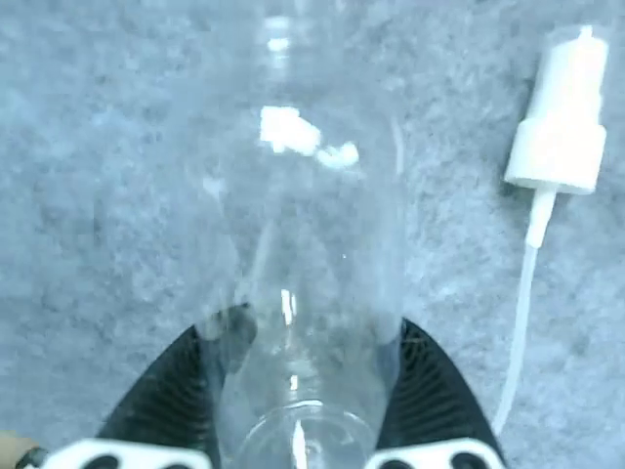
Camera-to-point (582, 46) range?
about 126 mm
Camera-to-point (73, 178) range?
about 150 mm
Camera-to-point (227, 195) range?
about 141 mm
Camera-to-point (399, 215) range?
about 146 mm
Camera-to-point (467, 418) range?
about 85 mm
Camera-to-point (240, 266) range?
about 147 mm
